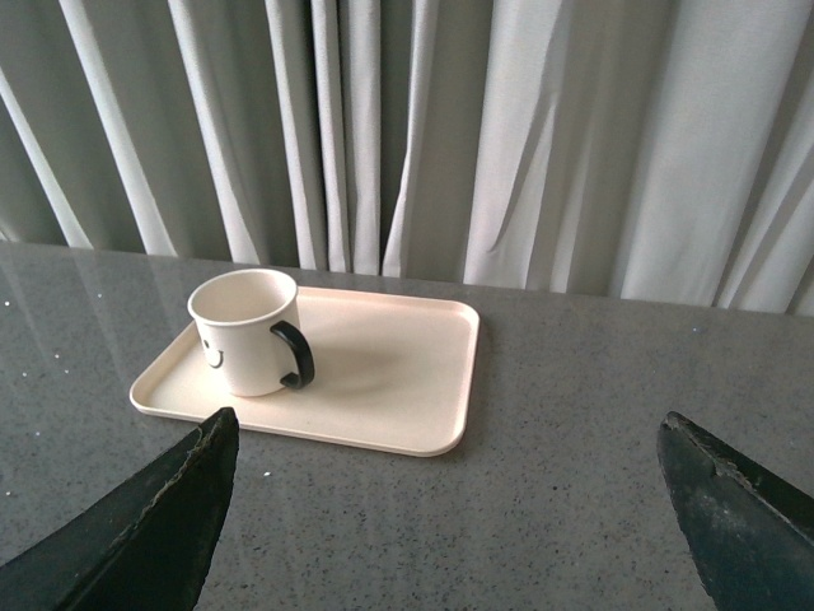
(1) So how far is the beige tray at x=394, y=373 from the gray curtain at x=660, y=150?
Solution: About 341 millimeters, straight-line.
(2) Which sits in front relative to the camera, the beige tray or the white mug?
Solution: The white mug is closer to the camera.
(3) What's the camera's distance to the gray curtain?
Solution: About 496 millimeters from the camera.
